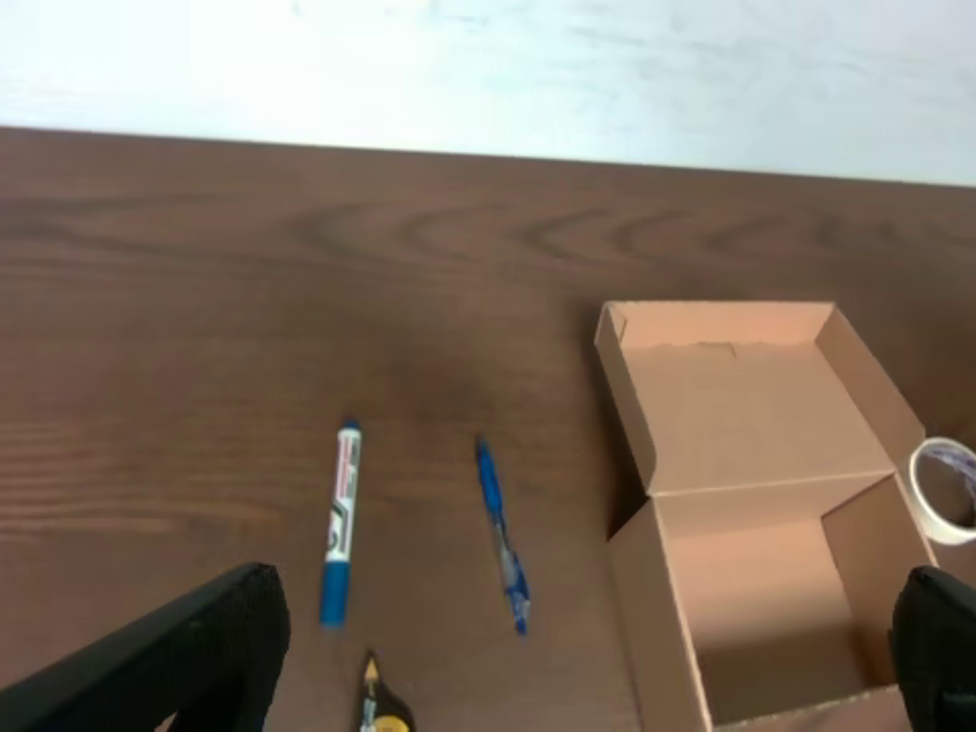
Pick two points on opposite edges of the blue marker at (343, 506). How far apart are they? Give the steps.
Actual size ≈ 13.7 cm
Edge pixels: (331, 625), (353, 421)
Apparent size = √((353 - 331)² + (625 - 421)²) = 205 px
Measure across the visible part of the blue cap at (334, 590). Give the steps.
Actual size ≈ 3.8 cm
Edge pixels: (332, 625), (337, 563)
Apparent size = √((337 - 332)² + (625 - 563)²) = 62 px
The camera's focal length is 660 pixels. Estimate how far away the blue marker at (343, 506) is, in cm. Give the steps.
Distance from the camera = focal length × actual size / apparent size = 660 × 13.7 / 205 = 44.1 cm
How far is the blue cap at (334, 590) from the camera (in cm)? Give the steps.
Distance from the camera = focal length × actual size / apparent size = 660 × 3.8 / 62 = 40.5 cm
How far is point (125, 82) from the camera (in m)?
0.53
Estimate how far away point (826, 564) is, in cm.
52.3
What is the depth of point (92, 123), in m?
0.55
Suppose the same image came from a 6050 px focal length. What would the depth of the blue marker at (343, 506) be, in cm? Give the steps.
Distance from the camera = focal length × actual size / apparent size = 6050 × 13.7 / 205 = 404.3 cm
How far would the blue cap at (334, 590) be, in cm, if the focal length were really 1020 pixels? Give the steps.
Distance from the camera = focal length × actual size / apparent size = 1020 × 3.8 / 62 = 62.5 cm
